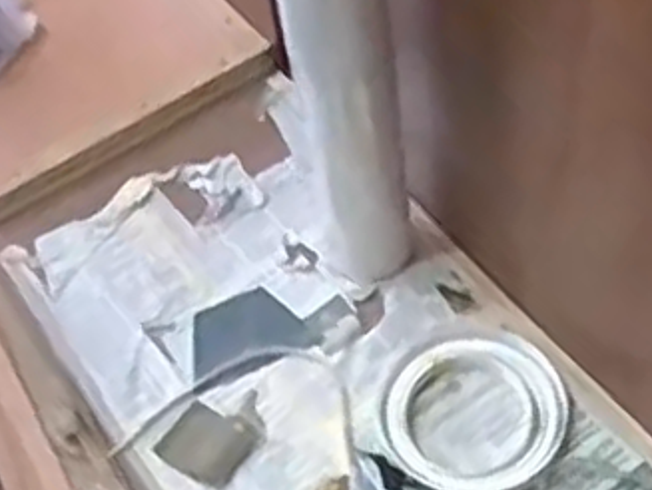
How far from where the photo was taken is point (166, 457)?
1.241 metres

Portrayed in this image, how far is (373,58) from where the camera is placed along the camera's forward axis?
1.121 m

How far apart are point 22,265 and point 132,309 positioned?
0.448 feet

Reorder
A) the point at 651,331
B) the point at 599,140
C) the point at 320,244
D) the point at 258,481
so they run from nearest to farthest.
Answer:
the point at 599,140, the point at 651,331, the point at 258,481, the point at 320,244

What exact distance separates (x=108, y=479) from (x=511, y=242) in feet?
2.482

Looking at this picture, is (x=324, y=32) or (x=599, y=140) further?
(x=324, y=32)

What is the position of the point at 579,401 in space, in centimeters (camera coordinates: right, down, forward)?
(25.8, 16.0, 119.1)

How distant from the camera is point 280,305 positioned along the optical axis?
4.463 ft

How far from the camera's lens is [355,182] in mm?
1246

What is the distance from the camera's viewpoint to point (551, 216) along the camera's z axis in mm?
1095

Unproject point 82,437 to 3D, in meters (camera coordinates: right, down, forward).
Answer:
(-0.345, 0.273, 1.722)

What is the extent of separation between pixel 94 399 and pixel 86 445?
327mm

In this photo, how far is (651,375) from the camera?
3.607 ft

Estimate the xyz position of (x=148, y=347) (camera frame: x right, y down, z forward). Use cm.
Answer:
(-20.3, 11.8, 138.1)

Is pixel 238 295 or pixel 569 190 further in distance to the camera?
pixel 238 295

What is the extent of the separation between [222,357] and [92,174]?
40.9 centimetres

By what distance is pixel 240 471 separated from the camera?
121.7 cm

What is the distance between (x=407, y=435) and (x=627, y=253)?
331 mm

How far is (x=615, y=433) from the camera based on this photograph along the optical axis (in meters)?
1.169

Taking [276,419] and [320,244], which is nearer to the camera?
[276,419]

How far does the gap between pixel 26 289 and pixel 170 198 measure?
8.15 inches

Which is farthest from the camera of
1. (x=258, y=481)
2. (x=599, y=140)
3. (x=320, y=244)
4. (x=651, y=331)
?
(x=320, y=244)

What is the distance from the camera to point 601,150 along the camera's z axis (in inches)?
37.44
